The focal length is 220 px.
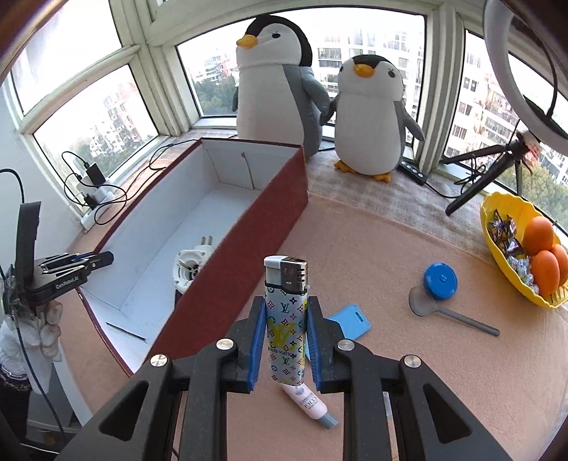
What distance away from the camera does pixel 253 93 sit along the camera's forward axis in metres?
0.32

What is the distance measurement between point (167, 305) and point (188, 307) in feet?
0.45

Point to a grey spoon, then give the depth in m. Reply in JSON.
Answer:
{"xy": [447, 313], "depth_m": 0.204}

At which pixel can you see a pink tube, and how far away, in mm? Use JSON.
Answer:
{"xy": [309, 404], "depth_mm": 169}

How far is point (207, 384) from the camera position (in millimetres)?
56

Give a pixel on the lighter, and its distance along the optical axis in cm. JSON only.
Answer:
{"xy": [285, 319], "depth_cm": 10.9}

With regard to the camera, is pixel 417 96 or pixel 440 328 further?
pixel 417 96

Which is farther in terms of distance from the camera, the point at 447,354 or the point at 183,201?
the point at 183,201

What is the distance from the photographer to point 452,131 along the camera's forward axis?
287mm

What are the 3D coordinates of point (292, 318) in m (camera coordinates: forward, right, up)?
(0.109, 0.004, -0.037)

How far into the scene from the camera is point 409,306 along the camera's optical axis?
0.22m

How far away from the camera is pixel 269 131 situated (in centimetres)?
35.9

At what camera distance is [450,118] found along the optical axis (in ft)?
0.81

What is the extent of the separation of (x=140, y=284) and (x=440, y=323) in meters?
0.43

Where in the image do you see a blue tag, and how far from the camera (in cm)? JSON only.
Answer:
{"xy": [350, 321], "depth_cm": 22.5}

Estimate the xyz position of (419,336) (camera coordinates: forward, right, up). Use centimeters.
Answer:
(20.3, 15.4, -10.3)

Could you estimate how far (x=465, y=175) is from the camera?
0.31 meters

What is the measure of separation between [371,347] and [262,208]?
0.19 m

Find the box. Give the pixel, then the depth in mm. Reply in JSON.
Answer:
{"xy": [248, 227], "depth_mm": 209}

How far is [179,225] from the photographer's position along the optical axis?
13.72 inches

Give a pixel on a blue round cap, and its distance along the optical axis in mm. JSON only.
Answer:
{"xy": [440, 279], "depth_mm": 222}

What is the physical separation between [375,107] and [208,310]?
0.34 metres

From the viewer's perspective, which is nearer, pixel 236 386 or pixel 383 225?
pixel 236 386
